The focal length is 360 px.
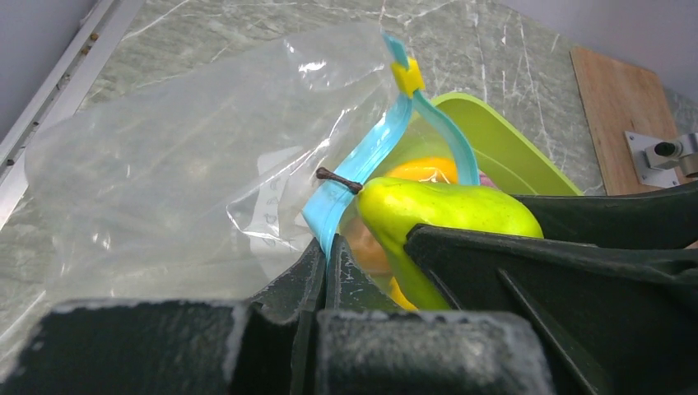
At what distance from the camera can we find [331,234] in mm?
130

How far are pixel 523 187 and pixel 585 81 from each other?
0.34 m

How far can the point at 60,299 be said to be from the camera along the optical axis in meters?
0.29

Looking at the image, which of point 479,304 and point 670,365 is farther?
point 479,304

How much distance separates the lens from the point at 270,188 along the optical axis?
376 millimetres

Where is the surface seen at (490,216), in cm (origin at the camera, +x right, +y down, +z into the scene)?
(6.0, 0.7, 15.0)

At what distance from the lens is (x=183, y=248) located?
33.0 cm

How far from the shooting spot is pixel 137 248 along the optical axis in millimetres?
320

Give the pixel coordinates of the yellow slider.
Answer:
(407,76)

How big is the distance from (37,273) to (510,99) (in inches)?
24.73

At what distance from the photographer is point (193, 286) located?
1.062 ft

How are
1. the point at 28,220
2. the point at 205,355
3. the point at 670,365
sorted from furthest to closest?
1. the point at 28,220
2. the point at 670,365
3. the point at 205,355

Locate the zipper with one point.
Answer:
(370, 148)

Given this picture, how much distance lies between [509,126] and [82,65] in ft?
1.58

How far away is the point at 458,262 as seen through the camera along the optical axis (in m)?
0.13

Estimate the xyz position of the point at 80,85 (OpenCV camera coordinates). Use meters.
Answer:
(-0.276, -0.118, 0.361)

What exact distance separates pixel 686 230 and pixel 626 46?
2.407 feet

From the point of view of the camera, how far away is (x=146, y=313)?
0.03 m

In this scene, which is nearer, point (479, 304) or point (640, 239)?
point (479, 304)
